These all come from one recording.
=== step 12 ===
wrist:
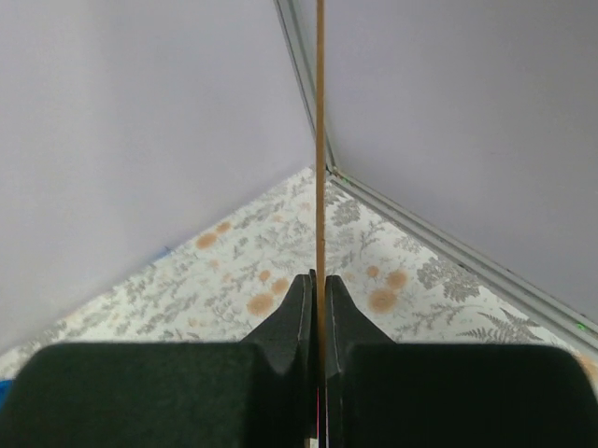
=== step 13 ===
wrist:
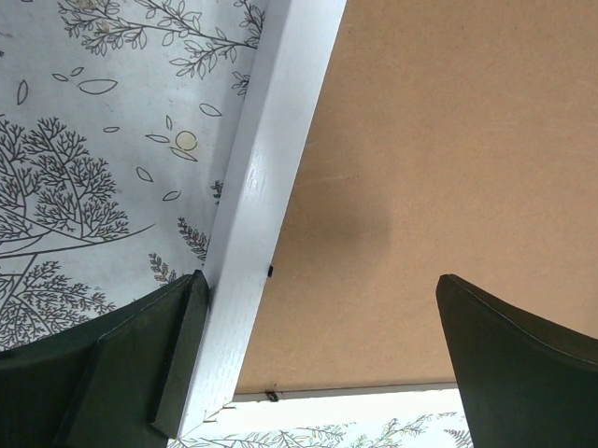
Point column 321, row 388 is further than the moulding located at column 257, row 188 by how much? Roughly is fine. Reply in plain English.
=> by 6 cm
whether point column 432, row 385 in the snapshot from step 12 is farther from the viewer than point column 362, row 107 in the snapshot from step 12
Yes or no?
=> No
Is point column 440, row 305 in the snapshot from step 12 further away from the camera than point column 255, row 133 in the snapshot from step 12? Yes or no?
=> No
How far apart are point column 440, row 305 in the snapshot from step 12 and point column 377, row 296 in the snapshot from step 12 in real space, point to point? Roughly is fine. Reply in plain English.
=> roughly 9 cm
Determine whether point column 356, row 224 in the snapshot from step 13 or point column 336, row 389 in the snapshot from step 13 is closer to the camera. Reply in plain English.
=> That's point column 356, row 224 in the snapshot from step 13.
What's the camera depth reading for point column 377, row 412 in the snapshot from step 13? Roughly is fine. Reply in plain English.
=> I'd say 21 cm.
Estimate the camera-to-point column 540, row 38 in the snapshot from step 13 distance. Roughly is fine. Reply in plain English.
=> 16 cm.
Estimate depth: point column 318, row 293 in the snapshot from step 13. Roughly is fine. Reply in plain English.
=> Around 18 cm.
